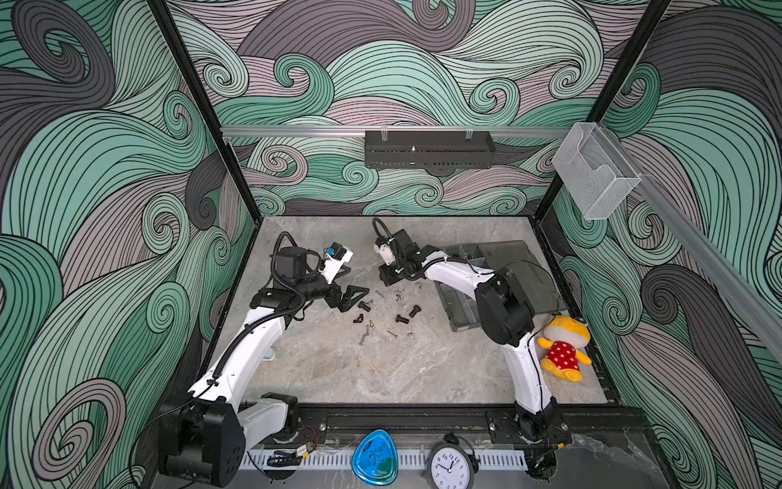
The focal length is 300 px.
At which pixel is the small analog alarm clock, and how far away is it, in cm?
(453, 463), 68.0 cm
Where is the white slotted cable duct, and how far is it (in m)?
(415, 460), 0.710 m
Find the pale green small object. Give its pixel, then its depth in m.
(269, 356), 0.842 m
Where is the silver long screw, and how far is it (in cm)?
(367, 326), 92.9 cm
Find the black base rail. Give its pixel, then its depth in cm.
(587, 425), 76.8 cm
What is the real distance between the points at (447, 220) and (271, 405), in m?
0.907
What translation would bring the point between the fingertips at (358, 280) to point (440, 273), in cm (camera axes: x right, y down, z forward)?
19.7, -2.8, -9.5
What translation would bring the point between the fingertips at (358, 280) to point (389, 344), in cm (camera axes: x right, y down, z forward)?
8.2, 21.0, 11.2
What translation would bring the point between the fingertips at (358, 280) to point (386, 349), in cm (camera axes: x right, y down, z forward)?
7.5, 22.2, 10.4
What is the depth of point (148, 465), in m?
0.703
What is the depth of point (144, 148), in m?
0.696
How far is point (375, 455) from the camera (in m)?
0.630
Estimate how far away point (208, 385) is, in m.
0.422
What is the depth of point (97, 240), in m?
0.579
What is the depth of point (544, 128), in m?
0.965
